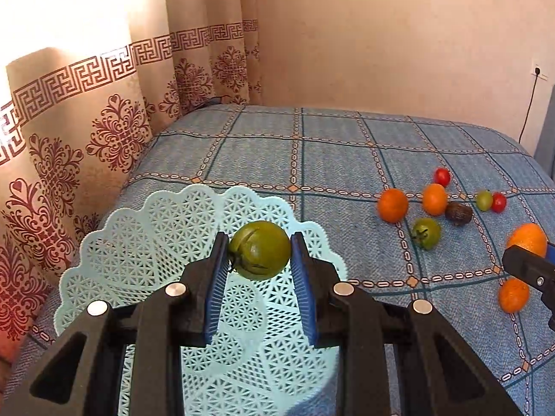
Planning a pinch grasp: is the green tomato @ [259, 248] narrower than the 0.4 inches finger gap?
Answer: nope
